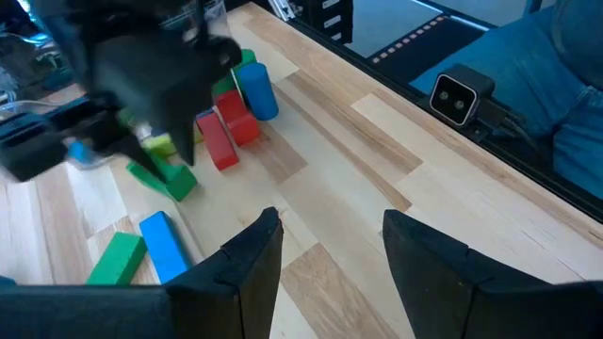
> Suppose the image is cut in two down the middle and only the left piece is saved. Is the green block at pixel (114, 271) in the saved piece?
yes
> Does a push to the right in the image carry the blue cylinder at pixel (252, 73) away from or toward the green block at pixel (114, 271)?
away from
